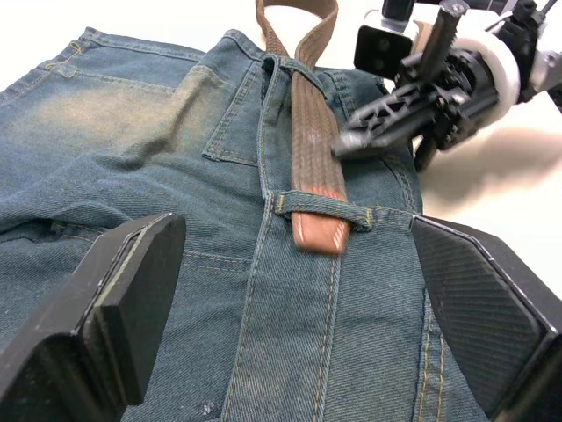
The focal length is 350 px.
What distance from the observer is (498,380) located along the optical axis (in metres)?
0.07

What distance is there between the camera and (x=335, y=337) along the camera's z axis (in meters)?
0.17

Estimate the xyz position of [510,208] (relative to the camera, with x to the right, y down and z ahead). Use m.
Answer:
(0.169, -0.001, 0.251)

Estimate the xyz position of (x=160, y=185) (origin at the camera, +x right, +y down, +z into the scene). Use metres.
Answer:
(-0.077, -0.017, 0.223)

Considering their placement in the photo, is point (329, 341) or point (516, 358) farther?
point (329, 341)

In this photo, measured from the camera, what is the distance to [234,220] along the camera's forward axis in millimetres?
219

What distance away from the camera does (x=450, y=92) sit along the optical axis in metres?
0.21

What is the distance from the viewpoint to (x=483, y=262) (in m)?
0.07

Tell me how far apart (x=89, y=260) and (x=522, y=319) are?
0.263 feet

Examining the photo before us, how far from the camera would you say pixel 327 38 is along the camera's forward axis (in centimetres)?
34.8

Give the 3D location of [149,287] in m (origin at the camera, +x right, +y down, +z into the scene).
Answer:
(-0.027, 0.016, 0.072)

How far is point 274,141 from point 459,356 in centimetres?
19.5

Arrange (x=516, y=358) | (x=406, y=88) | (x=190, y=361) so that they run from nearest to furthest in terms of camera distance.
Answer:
(x=516, y=358), (x=190, y=361), (x=406, y=88)

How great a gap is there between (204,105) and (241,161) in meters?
0.07

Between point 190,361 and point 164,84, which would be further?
point 164,84

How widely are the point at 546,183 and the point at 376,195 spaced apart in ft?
0.51

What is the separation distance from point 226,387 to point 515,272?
134 mm

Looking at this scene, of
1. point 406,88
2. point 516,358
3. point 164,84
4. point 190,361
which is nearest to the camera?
point 516,358

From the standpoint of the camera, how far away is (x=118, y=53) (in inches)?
13.51

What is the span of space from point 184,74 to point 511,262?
0.32m

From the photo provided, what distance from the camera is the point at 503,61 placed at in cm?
20.0

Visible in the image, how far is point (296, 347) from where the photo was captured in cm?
16.7
